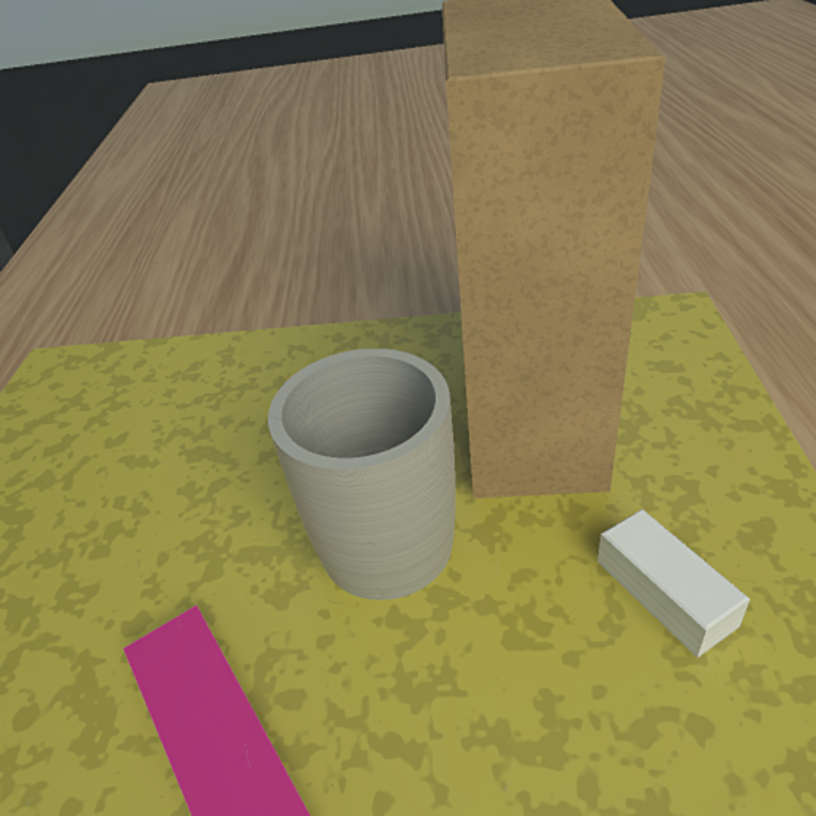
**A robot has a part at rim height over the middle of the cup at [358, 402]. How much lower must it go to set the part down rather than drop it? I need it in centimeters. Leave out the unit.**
8

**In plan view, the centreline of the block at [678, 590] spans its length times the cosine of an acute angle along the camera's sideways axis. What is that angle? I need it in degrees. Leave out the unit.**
59

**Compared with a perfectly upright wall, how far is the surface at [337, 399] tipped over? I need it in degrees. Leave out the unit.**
0

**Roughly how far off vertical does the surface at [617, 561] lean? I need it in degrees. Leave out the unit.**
0

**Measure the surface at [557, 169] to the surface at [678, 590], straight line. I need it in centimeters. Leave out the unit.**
15

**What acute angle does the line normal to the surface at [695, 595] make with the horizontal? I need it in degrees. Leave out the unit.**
90

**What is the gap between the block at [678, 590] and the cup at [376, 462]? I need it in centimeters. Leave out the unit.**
6

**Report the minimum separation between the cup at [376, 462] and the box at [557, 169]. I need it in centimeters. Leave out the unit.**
1

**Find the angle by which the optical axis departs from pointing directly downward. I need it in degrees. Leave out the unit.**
49

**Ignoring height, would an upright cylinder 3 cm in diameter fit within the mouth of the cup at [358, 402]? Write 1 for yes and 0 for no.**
1

